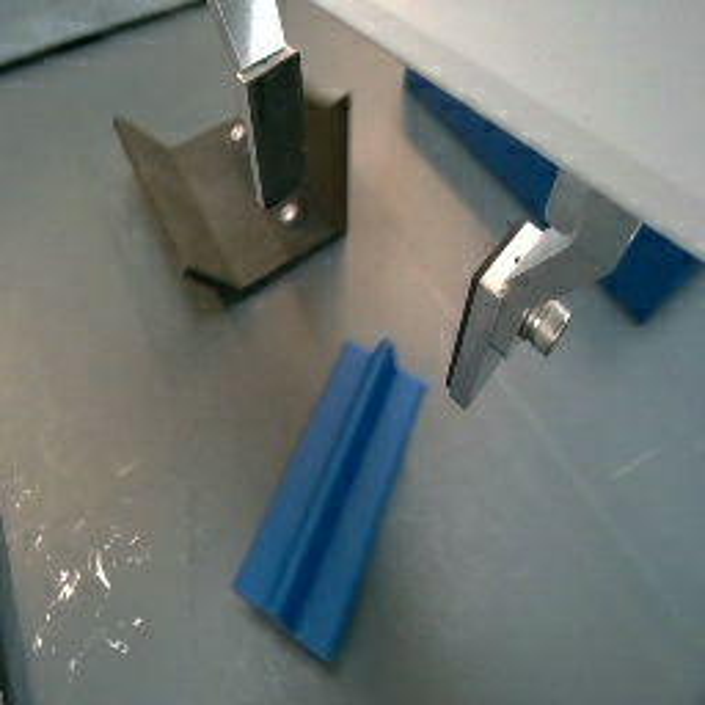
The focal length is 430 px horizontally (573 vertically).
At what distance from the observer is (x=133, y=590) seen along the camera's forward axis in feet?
0.62

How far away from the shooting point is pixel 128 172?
30.9 cm

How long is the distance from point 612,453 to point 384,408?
0.12 metres

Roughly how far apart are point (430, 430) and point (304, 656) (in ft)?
0.33

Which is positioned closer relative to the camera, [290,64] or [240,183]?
[290,64]

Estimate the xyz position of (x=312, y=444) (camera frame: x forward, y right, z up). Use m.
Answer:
(0.191, -0.014, -0.031)

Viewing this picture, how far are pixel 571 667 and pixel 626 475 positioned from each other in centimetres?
8.0

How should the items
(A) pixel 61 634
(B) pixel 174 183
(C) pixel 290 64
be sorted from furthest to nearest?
(B) pixel 174 183, (A) pixel 61 634, (C) pixel 290 64

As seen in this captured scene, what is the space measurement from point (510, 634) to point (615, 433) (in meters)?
0.10

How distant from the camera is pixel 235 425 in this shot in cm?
22.5

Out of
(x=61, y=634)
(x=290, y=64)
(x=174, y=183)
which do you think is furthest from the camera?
(x=174, y=183)

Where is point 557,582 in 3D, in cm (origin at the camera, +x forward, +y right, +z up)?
(19.4, 9.7, -7.9)

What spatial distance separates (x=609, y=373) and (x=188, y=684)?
9.58 inches

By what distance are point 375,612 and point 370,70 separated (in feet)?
1.06

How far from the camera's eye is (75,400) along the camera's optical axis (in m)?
0.23

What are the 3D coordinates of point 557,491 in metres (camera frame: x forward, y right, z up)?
(0.212, 0.106, -0.052)

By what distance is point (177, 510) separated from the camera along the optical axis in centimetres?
20.5

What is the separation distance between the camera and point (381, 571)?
0.639 feet

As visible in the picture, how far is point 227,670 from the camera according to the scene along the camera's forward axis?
177mm

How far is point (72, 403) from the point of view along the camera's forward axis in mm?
229

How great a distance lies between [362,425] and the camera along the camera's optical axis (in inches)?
7.26

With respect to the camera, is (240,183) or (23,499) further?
(240,183)
